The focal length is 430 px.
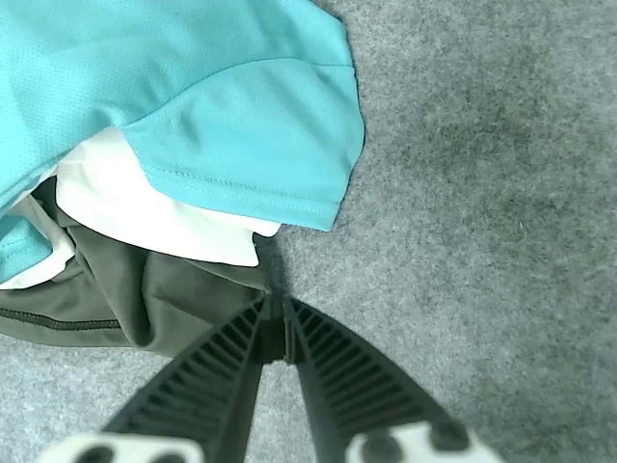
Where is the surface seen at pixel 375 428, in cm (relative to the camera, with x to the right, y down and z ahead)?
(1.2, 3.5, 7.9)

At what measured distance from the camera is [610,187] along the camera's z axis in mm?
235

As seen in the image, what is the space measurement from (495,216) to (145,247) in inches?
7.43

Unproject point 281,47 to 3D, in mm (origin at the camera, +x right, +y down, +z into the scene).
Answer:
(-12, -91, 217)

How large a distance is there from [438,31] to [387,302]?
0.156 metres

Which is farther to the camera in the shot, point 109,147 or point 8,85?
point 109,147

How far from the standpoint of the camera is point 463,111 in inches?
9.58

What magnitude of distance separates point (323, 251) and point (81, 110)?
0.146m

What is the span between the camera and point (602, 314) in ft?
0.780

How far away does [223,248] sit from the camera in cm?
23.1

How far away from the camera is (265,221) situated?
23.6 cm

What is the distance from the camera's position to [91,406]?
284 mm

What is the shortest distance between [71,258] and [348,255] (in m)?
0.155

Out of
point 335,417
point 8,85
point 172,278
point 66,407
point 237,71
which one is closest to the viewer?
point 335,417

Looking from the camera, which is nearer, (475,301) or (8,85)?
(8,85)

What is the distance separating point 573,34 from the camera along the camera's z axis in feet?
0.767

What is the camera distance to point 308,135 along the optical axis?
223 mm

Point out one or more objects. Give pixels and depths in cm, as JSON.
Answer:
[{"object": "dark olive shirt", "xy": [165, 298], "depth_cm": 23.1}, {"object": "teal shirt", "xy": [174, 97], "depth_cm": 17.9}, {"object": "white shirt", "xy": [145, 218], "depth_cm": 21.9}]
